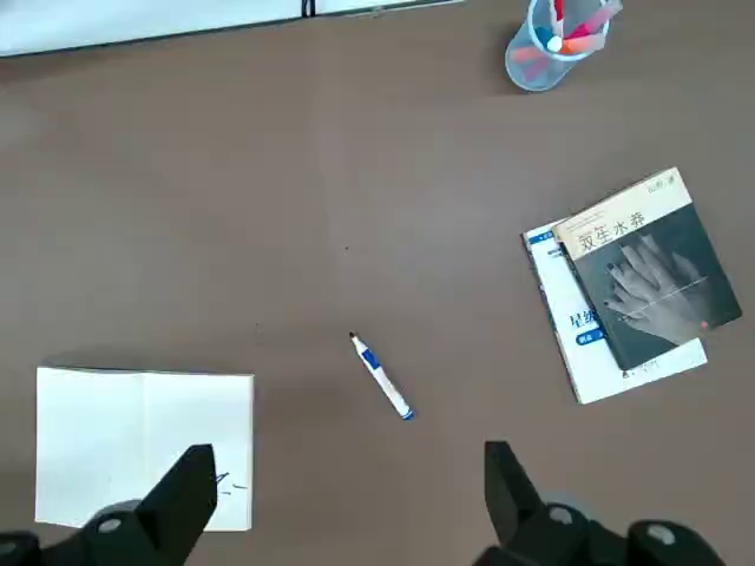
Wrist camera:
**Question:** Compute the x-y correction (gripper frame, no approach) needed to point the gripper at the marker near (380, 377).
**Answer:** It's 0.9 cm to the right and 11.7 cm down in the gripper's frame.

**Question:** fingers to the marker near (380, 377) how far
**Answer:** Estimated at 44.7 cm.

